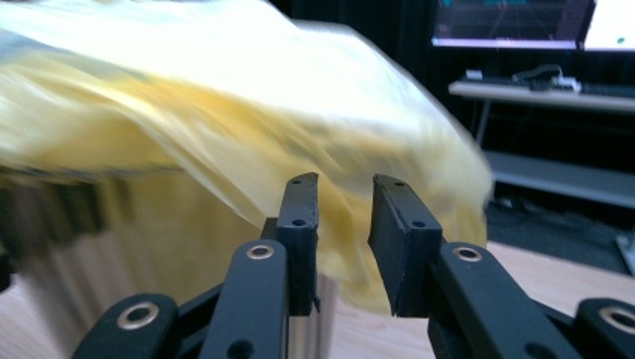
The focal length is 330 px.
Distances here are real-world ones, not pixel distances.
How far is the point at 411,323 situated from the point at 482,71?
1.640 metres

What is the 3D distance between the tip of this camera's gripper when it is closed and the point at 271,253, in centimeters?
4.9

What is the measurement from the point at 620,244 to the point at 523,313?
2.053 metres

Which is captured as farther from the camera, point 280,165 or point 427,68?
point 427,68

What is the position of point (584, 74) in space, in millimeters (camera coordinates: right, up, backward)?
(1212, 478, -1460)

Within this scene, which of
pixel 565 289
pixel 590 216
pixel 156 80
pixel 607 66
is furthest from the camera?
pixel 590 216

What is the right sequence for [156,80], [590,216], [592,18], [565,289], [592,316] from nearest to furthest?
[592,316], [156,80], [565,289], [592,18], [590,216]

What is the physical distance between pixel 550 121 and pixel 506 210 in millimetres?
545

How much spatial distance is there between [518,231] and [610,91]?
757mm

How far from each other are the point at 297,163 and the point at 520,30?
68.66 inches

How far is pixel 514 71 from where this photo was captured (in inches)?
61.78

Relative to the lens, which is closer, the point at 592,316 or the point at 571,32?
the point at 592,316

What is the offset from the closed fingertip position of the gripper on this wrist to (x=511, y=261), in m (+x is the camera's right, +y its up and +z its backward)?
(0.270, -0.110, -0.350)

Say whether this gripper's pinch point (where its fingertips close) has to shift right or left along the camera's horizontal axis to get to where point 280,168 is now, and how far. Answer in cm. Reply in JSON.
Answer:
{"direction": "left", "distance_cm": 2.0}

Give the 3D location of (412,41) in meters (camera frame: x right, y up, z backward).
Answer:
(0.560, 0.810, -1.894)

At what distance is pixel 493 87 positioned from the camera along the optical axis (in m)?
1.358

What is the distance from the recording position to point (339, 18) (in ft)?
4.614

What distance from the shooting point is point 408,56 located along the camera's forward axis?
6.349ft

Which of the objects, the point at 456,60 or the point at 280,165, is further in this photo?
the point at 456,60

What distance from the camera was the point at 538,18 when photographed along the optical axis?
1.396 metres

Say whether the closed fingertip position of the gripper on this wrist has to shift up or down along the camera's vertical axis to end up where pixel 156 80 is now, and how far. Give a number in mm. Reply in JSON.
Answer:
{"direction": "up", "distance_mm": 36}

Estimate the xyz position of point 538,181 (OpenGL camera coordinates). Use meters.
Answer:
(1.115, -0.011, -1.625)

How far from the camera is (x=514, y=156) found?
1683 mm

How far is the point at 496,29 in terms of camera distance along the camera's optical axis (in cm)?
147.8

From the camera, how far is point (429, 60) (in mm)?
1889

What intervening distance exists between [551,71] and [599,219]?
2.814 feet

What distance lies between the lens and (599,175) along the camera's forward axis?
5.025 ft
